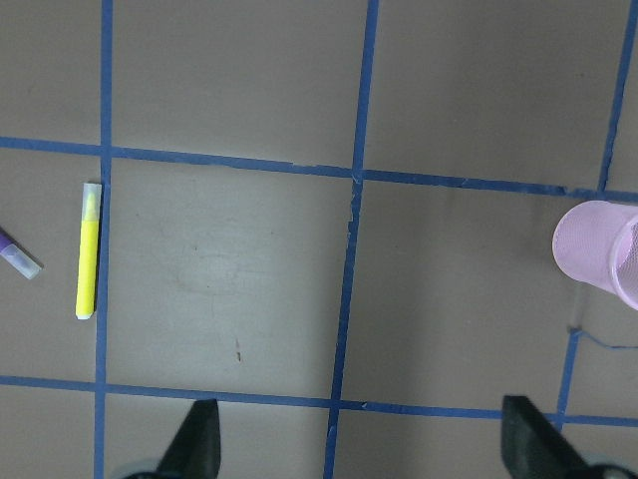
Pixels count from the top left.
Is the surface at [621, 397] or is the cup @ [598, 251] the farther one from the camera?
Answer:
the surface at [621, 397]
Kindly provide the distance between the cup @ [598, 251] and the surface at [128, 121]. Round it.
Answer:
43cm
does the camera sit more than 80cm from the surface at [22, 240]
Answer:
nope
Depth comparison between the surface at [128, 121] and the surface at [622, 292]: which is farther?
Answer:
the surface at [128, 121]
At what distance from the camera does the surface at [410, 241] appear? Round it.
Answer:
46cm
